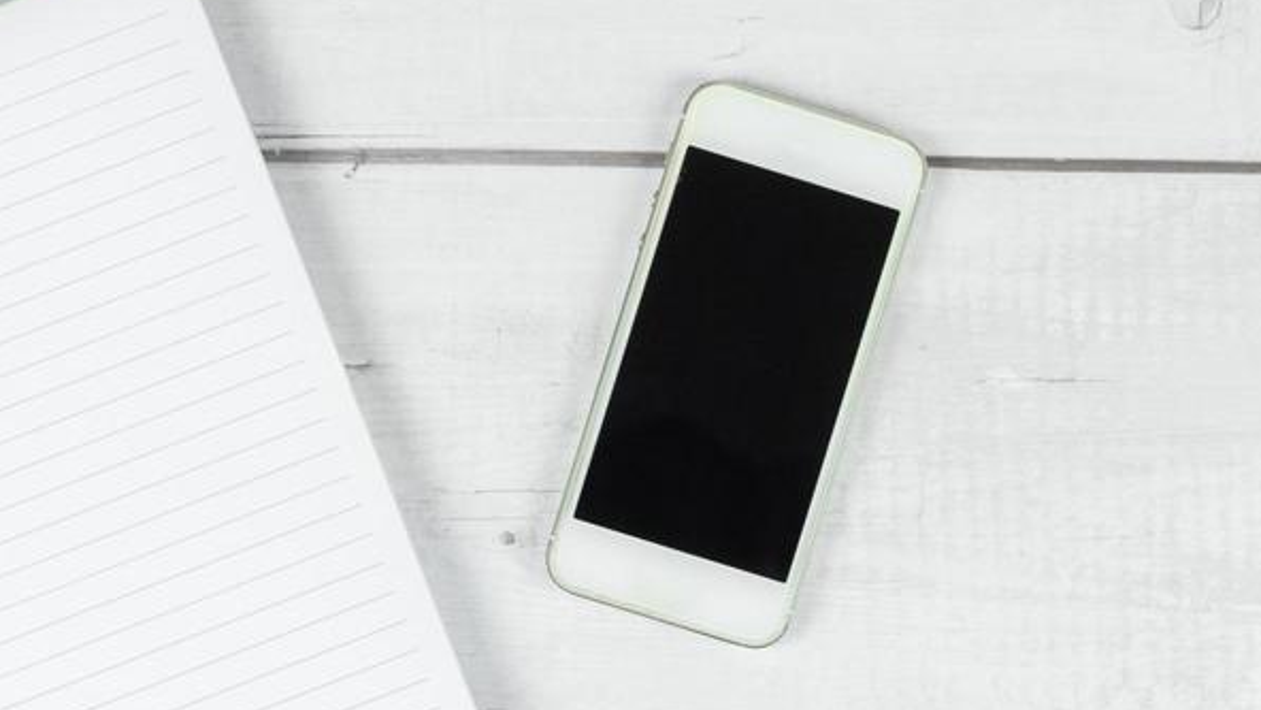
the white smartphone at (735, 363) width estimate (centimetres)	5.6
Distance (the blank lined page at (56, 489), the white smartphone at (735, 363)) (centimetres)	15.9
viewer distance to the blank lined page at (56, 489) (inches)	22.5
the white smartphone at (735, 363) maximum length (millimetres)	123
